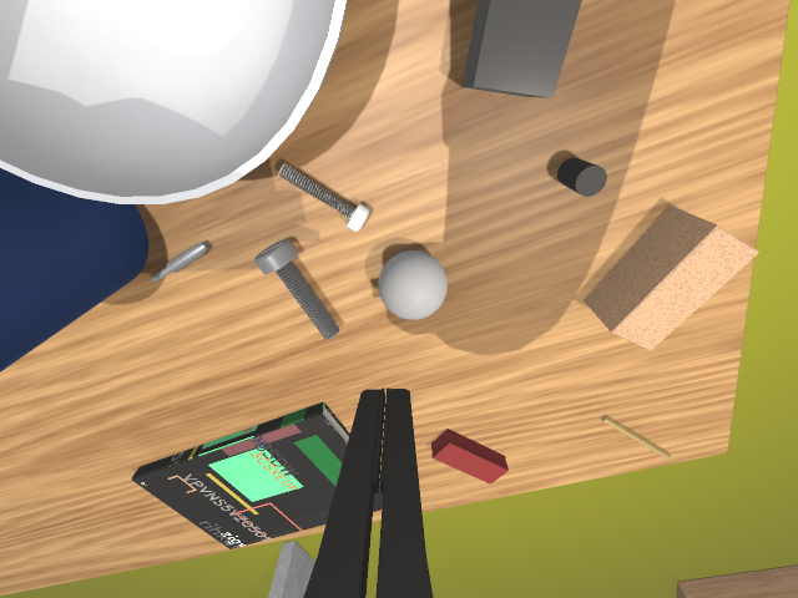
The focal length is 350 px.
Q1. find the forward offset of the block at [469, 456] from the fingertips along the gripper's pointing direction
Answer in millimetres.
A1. 108mm

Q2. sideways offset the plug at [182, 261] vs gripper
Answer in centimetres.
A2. left 12.8cm

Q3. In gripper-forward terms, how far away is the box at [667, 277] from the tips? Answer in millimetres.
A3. 82mm

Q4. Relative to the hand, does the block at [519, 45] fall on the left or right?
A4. right

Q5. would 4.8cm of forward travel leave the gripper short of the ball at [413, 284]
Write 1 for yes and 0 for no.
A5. 1

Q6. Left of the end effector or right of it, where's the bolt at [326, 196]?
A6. left

